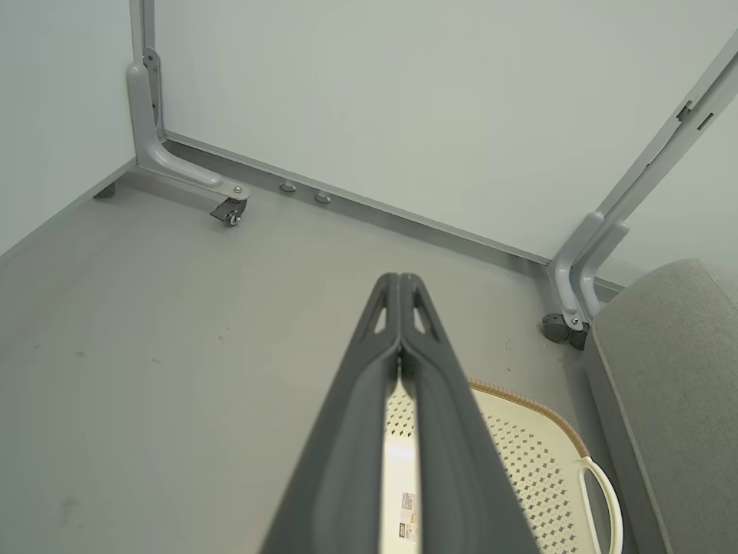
Operator: Determine whether the point at <683, 75> is positioned farther from the camera than the point at <655, 164>.
Robot: No.
Operator: Determine whether the point at <402, 136> is positioned farther from the camera than the point at <4, 386>.
Robot: Yes.
Operator: Determine whether the point at <166, 68> is positioned farther from the camera than the point at <550, 305>.
Robot: No.
Operator: Q: distance between the point at <402, 136> and the point at <133, 408>? I need it in inches.
Robot: Around 25.0in, point to point.
Operator: From the viewpoint of this shot, is the point at <133, 408> under 10in away?
Robot: No.
Operator: Length of the straight line joining the point at <550, 305> and the point at <655, 164>? I need it in inches.
Robot: It's about 14.7in.
Operator: Taking depth into account, what's the distance between the point at <166, 68> and the point at <4, 386>? I need it in inches.
Robot: Around 23.1in, point to point.
